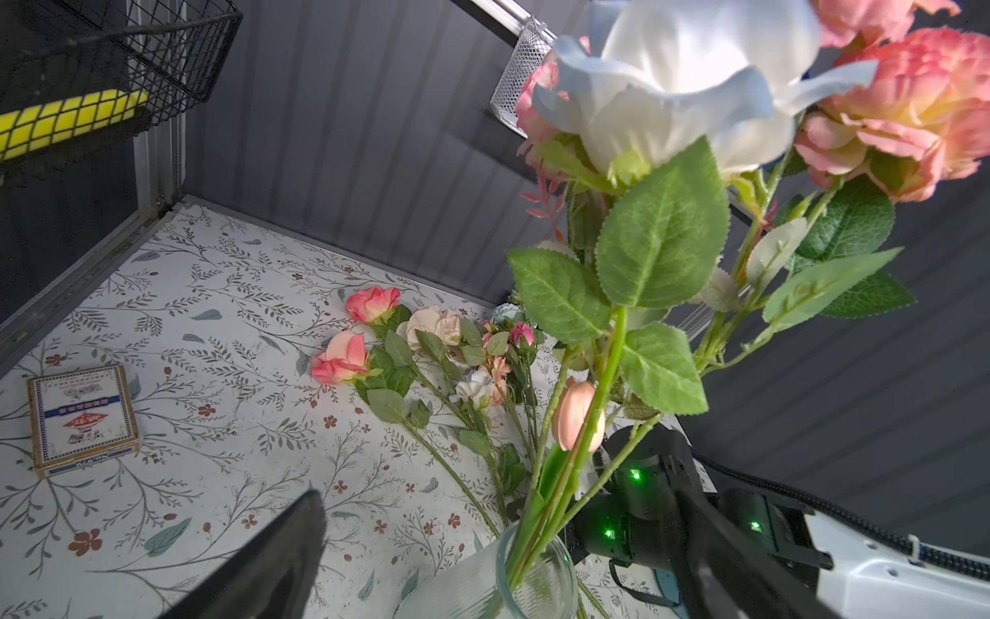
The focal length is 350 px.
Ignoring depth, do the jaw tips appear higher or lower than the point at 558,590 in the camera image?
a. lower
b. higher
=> b
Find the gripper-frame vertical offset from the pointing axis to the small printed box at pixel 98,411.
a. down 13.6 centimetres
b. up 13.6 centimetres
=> a
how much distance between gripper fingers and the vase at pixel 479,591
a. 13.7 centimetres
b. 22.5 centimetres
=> b
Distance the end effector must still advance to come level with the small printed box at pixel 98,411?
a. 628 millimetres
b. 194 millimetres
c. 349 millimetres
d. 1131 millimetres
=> b
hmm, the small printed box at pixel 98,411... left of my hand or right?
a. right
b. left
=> b
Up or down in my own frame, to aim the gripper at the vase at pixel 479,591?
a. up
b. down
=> b
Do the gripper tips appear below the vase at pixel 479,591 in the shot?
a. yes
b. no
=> b
